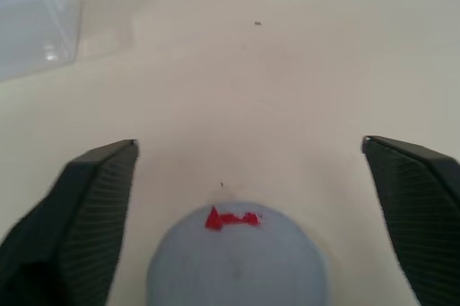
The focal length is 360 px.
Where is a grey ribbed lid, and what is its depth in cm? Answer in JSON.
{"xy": [244, 284], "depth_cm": 9.6}
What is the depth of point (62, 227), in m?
0.060
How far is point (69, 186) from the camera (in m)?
0.068
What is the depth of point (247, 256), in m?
0.102
